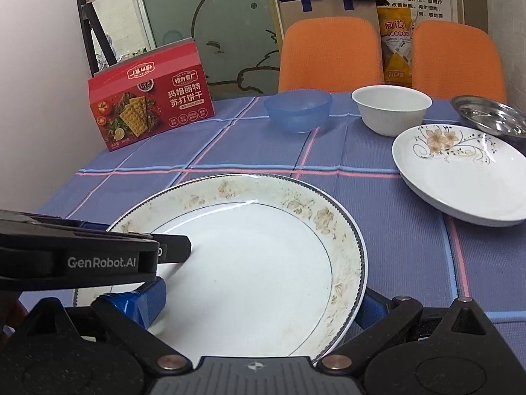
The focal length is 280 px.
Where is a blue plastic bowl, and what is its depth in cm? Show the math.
Pixel: (297, 111)
Edge pixels: (266, 111), (330, 111)
Span in pixels = 330 − 266 = 64 px
Actual span ≈ 9.1 cm
Depth = focal length × actual span / span in pixels = 280 × 9.1 / 64 = 39.8 cm
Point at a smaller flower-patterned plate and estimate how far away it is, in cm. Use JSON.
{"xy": [468, 177], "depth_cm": 24.9}
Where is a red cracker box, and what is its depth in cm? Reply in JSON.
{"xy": [152, 109], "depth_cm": 49.0}
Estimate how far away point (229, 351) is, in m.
0.124
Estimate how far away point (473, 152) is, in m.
0.270
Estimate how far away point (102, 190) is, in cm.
38.6
